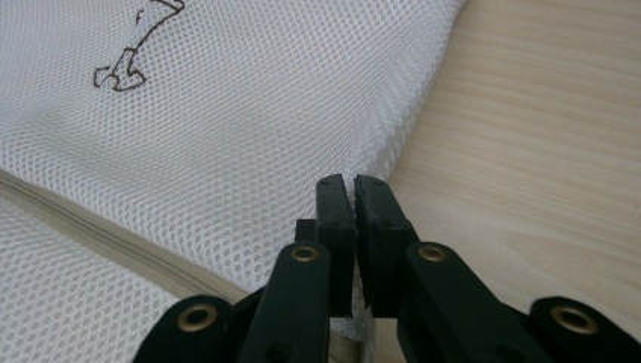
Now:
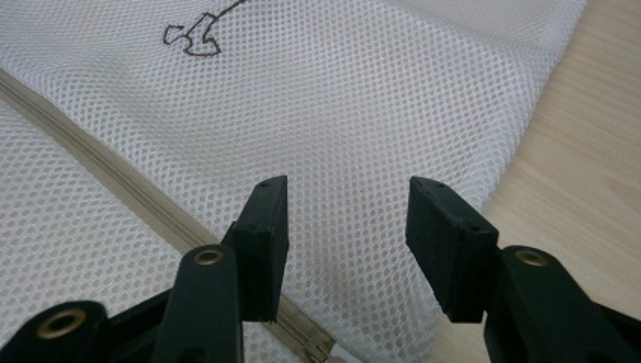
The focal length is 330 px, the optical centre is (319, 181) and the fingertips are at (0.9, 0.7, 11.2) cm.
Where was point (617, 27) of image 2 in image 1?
[505, 24]
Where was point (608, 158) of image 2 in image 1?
[504, 201]
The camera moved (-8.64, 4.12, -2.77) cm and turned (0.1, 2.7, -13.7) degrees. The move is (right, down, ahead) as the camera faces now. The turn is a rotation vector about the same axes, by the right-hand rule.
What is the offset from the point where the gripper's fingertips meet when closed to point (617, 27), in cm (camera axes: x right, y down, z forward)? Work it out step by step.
Same point in image 1: (505, 24)
Lens distortion: small
With the camera's turn undone = (505, 24) rotated by (-0.1, -2.7, 13.7) degrees = (516, 74)
Disparity in x = 516 − 617 = -101 px
Pixels from centre = 516 − 319 = 197 px
Depth = (focal length × move right − pixels from centre × move ahead) ÷ disparity = (330 × (-8.64) − 197 × (-2.77)) ÷ (-101) = (-2851.2 − (-545.69)) ÷ (-101) = -2305.51 ÷ (-101) = 22.8 cm
Right of the camera = (x − centre x) × depth ÷ focal length = (617 − 319) × 22.8 ÷ 330 = 20.6 cm
Down from the camera = (y − centre y) × depth ÷ focal length = (27 − 181) × 22.8 ÷ 330 = -10.6 cm
From the fingertips = (right, down, depth) − fingertips = (20.6, -10.6, 22.8) − (0.9, 0.7, 11.2) = (19.7, -11.3, 11.6) cm
If I closed now, would that point be between the fingertips? no
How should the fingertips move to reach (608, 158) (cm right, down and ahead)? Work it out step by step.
Same point in image 1: (504, 201)
Lens distortion: small
With the camera's turn undone = (504, 201) rotated by (-0.1, -2.7, 13.7) degrees = (475, 241)
Disparity in x = 475 − 608 = -133 px
Pixels from centre = 475 − 319 = 156 px
Depth = (focal length × move right − pixels from centre × move ahead) ÷ disparity = (330 × (-8.64) − 156 × (-2.77)) ÷ (-133) = (-2851.2 − (-432.12)) ÷ (-133) = -2419.08 ÷ (-133) = 18.2 cm
Right of the camera ≈ 16.1 cm
Down from the camera ≈ -1.3 cm
From the fingertips = (right, down, depth) − fingertips = (16.1, -1.3, 18.2) − (0.9, 0.7, 11.2) = (15.2, -2.0, 7.0) cm
If I closed now, would that point be between the fingertips? no
